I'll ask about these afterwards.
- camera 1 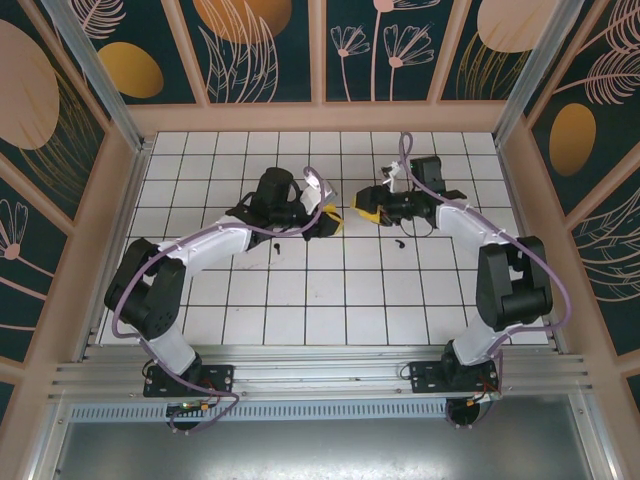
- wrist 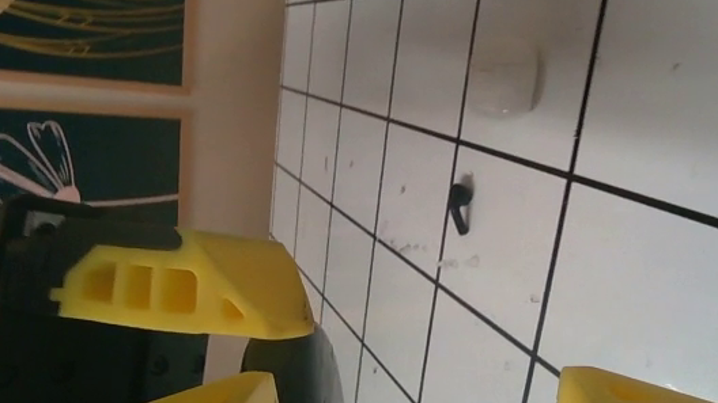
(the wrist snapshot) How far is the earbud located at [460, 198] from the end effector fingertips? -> 24.9 cm
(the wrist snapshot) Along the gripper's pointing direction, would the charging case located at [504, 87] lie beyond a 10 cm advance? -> Yes
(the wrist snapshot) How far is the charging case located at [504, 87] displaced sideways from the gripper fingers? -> Right: 5.4 cm
